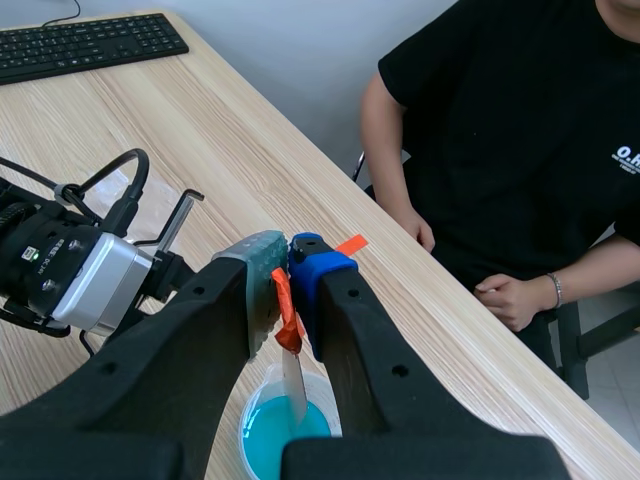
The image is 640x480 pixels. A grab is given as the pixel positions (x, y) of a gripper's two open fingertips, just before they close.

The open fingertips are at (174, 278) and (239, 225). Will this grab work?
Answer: No

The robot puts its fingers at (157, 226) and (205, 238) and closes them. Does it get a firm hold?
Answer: Yes

